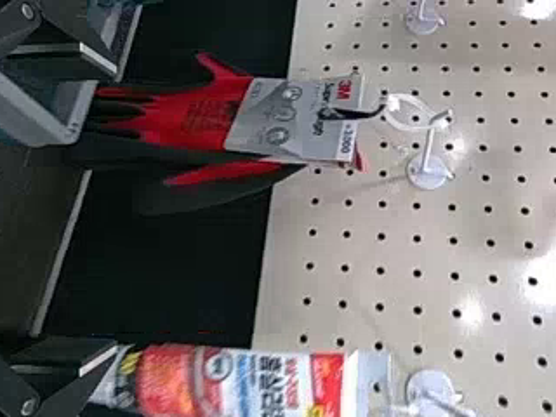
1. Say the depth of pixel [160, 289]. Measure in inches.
Roughly 16.6 inches.
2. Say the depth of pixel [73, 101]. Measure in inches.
Roughly 10.2 inches.
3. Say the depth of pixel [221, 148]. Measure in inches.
Roughly 10.1 inches.
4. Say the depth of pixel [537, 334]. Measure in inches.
Roughly 10.6 inches.
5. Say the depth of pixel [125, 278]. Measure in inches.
Roughly 17.0 inches.
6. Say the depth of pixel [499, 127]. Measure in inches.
Roughly 13.0 inches.
